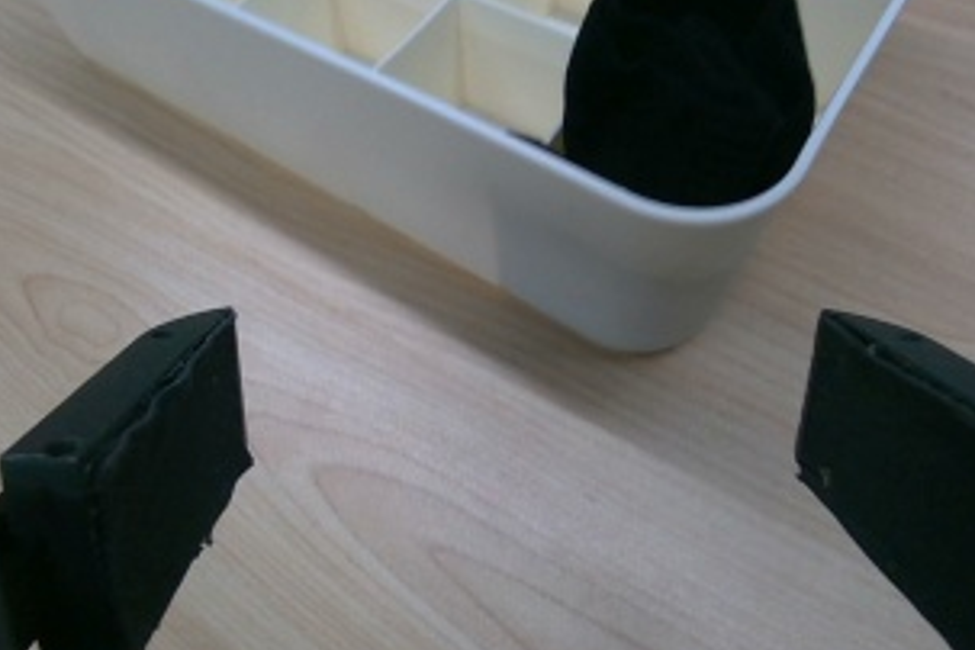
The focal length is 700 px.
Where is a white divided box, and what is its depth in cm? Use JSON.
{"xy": [352, 33], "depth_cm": 26.9}
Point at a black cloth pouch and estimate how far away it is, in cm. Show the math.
Position in the image: (690, 88)
Endpoints: (567, 82), (812, 82)
Size in the image = 812 − 567 = 245 px
Real size ≈ 5.5 cm
Distance = focal length × real size ÷ size in the image = 700 × 5.5 ÷ 245 = 15.7 cm
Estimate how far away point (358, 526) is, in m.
0.19
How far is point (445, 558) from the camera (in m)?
0.18
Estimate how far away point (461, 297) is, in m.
0.22
